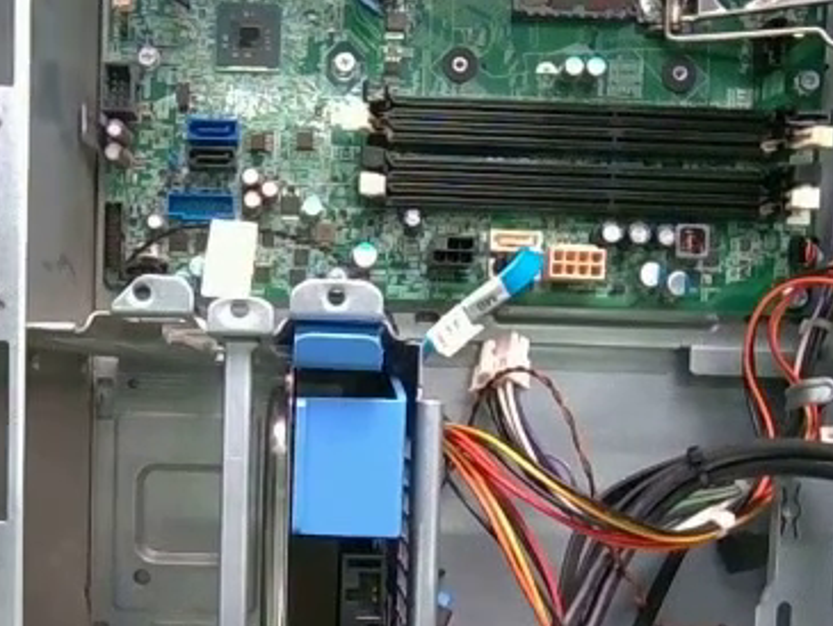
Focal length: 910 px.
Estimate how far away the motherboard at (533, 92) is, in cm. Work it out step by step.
Physical size ≈ 24.6 cm
Edge pixels: (104, 87), (820, 97)
Apparent size = √((820 − 104)² + (97 − 87)²) = 716 px
Distance from the camera = focal length × physical size ÷ apparent size = 910 × 24.6 ÷ 716 = 31.3 cm
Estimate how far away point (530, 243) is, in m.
0.30
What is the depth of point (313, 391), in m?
0.18
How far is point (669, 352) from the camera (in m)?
0.32
